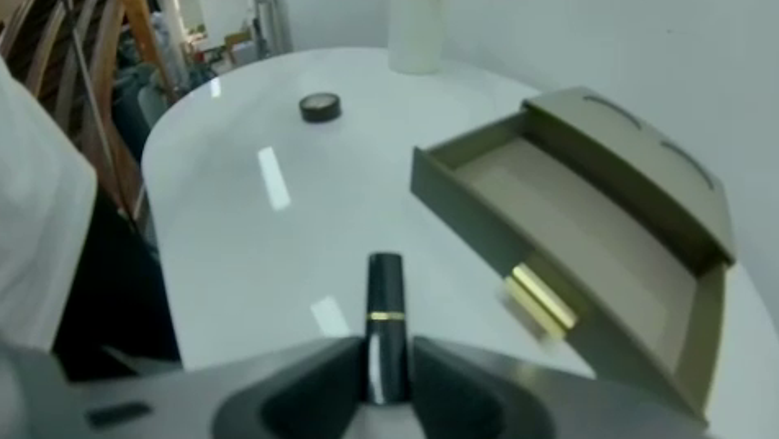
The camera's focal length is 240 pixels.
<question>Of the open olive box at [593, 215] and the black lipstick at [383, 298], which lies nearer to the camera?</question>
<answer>the black lipstick</answer>
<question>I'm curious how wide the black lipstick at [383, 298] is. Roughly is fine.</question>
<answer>around 0.02 m</answer>
